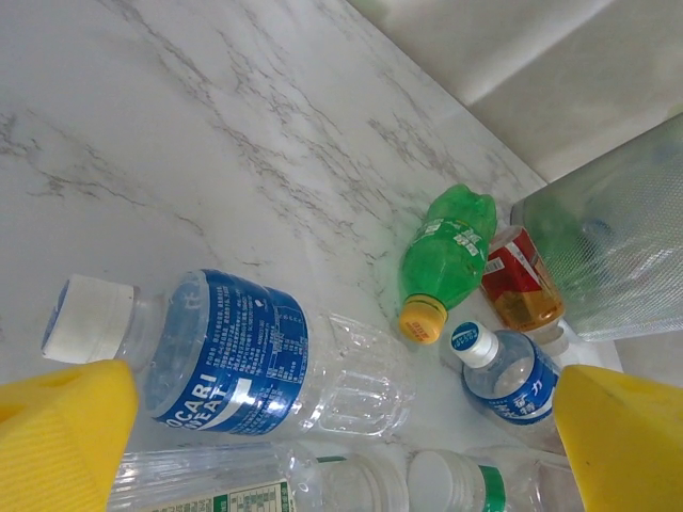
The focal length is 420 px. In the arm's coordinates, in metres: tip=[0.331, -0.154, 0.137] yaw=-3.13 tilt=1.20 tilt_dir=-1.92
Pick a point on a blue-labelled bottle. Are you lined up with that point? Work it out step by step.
Blue-labelled bottle: at (226, 352)
Going straight down, the gripper lands at: (187, 423)
Offset right in the image ≈ 0.001 m
Offset up in the image ≈ 0.022 m
Image right, in the arm's axes = (cos(yaw), sin(yaw)) = (cos(-3.13), sin(-3.13)) = (-1.000, -0.012)
Image up, in the arm's axes = (-sin(yaw), cos(yaw)) = (0.012, -1.000)
Move = offset right * image right + offset up * image up = 0.001 * (-1.000, -0.012) + 0.022 * (0.012, -1.000) = (-0.001, -0.022) m
Target = tip + move = (0.331, -0.154) + (-0.001, -0.022) = (0.330, -0.176) m
Distance to move = sqrt((-0.001)^2 + (-0.022)^2) = 0.022 m
Lined up (within 0.02 m)? 0.022 >= 0.02, so no
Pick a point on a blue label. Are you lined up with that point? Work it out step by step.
Blue label: at (242, 388)
Going straight down, the gripper lands at: (187, 423)
Offset right in the image ≈ 0.012 m
Offset up in the image ≈ 0.012 m
Image right, in the arm's axes = (cos(yaw), sin(yaw)) = (cos(-3.13), sin(-3.13)) = (-1.000, -0.012)
Image up, in the arm's axes = (-sin(yaw), cos(yaw)) = (0.012, -1.000)
Move = offset right * image right + offset up * image up = 0.012 * (-1.000, -0.012) + 0.012 * (0.012, -1.000) = (-0.012, -0.012) m
Target = tip + move = (0.331, -0.154) + (-0.012, -0.012) = (0.319, -0.166) m
Distance to move = sqrt((-0.012)^2 + (-0.012)^2) = 0.017 m
Lined up (within 0.02 m)? 0.017 < 0.02, so yes
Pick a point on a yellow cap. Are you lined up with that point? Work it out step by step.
Yellow cap: at (423, 317)
Going straight down, the gripper lands at: (187, 423)
Offset right in the image ≈ 0.149 m
Offset up in the image ≈ 0.085 m
Image right, in the arm's axes = (cos(yaw), sin(yaw)) = (cos(-3.13), sin(-3.13)) = (-1.000, -0.012)
Image up, in the arm's axes = (-sin(yaw), cos(yaw)) = (0.012, -1.000)
Move = offset right * image right + offset up * image up = 0.149 * (-1.000, -0.012) + 0.085 * (0.012, -1.000) = (-0.148, -0.087) m
Target = tip + move = (0.331, -0.154) + (-0.148, -0.087) = (0.183, -0.241) m
Distance to move = sqrt((-0.148)^2 + (-0.087)^2) = 0.172 m
Lined up (within 0.02 m)? 0.172 >= 0.02, so no
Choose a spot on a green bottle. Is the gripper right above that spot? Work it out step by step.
Green bottle: at (444, 258)
Going straight down, the gripper lands at: (187, 423)
Offset right in the image ≈ 0.166 m
Offset up in the image ≈ 0.132 m
Image right, in the arm's axes = (cos(yaw), sin(yaw)) = (cos(-3.13), sin(-3.13)) = (-1.000, -0.012)
Image up, in the arm's axes = (-sin(yaw), cos(yaw)) = (0.012, -1.000)
Move = offset right * image right + offset up * image up = 0.166 * (-1.000, -0.012) + 0.132 * (0.012, -1.000) = (-0.164, -0.134) m
Target = tip + move = (0.331, -0.154) + (-0.164, -0.134) = (0.167, -0.288) m
Distance to move = sqrt((-0.164)^2 + (-0.134)^2) = 0.212 m
Lined up (within 0.02 m)? 0.212 >= 0.02, so no
